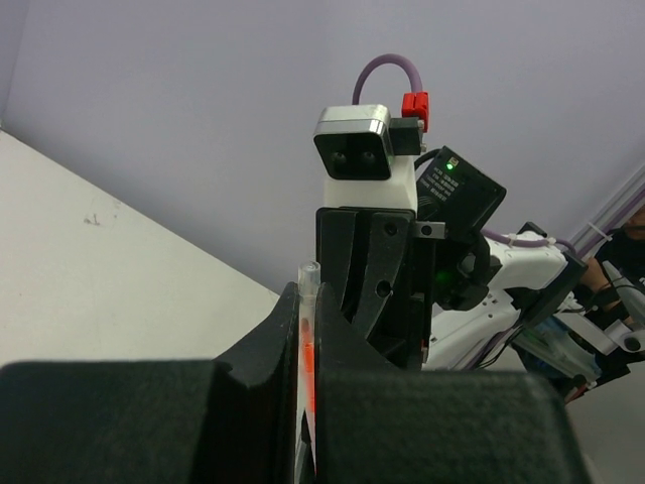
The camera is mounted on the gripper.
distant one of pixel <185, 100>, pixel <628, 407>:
pixel <628, 407>
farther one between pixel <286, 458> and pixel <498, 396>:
pixel <286, 458>
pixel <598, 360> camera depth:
135.0 cm
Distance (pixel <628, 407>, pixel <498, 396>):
275.5 cm
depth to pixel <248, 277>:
76.7 cm
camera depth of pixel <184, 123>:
71.3 cm
